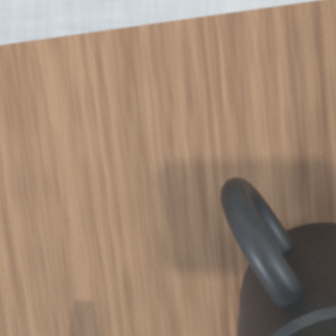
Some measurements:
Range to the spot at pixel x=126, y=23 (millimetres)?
211 millimetres
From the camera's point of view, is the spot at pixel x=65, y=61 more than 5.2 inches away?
yes
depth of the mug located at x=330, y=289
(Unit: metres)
0.143 metres
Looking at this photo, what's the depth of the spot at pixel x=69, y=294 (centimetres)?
23.5 centimetres
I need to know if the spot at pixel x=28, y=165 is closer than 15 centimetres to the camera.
no
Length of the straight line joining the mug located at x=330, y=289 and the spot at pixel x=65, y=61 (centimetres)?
14.4 centimetres
